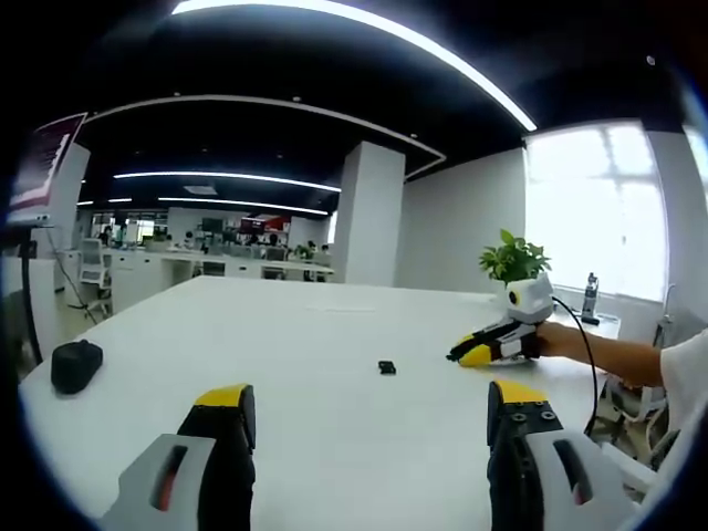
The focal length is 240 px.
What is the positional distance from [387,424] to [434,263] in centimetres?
352.7

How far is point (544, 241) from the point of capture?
1.925 metres

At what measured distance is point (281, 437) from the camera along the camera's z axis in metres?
0.140

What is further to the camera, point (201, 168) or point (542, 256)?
point (201, 168)

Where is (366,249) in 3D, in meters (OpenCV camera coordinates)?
(0.037, -0.379, 3.229)

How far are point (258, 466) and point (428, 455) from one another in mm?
120

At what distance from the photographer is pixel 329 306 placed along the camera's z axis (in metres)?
0.617

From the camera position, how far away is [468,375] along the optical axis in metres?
0.278

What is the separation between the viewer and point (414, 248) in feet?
13.202

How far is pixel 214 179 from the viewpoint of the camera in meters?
4.231

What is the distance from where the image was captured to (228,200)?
4.936m

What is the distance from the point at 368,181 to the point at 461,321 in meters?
2.959

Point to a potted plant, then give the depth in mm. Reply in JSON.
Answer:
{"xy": [516, 257], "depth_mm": 884}

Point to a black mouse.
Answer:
(76,365)

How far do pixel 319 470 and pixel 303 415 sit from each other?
0.068m

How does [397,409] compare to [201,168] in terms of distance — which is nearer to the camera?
[397,409]

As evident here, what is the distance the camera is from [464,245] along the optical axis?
298.4 centimetres

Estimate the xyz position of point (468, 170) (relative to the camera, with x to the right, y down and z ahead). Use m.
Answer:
(1.522, -1.545, 2.929)
